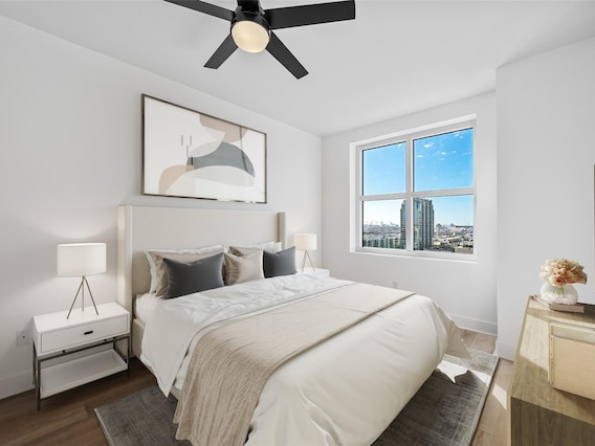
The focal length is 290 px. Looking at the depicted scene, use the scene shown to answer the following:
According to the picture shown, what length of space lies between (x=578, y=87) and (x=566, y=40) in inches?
15.8

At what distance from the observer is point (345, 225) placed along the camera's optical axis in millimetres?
4623

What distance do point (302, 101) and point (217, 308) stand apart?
8.65 feet

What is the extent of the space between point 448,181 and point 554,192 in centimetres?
136

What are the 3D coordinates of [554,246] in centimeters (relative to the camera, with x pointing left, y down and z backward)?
(-225, 21, -240)

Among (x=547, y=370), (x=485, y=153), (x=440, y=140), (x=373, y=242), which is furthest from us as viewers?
(x=373, y=242)

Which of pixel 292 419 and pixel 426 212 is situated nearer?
pixel 292 419

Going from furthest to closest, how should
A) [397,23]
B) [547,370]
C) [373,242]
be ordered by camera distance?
[373,242]
[397,23]
[547,370]

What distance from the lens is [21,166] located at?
7.50 feet

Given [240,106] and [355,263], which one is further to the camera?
[355,263]

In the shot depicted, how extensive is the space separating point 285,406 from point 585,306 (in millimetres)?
1943

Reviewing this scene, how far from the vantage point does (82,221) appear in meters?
2.54

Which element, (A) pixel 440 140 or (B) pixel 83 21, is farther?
(A) pixel 440 140

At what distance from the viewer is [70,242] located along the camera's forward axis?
8.19 ft

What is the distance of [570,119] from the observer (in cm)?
232

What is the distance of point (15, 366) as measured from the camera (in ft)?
7.41

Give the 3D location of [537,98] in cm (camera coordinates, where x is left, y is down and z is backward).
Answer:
(-217, -112, -248)

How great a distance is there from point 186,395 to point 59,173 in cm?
211

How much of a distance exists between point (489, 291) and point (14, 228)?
14.8 feet

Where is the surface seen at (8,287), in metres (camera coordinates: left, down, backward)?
(2.16, 0.48, -2.24)

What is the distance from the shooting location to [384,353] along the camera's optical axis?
1.60 metres

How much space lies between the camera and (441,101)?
135 inches

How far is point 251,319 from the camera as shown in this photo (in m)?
1.83
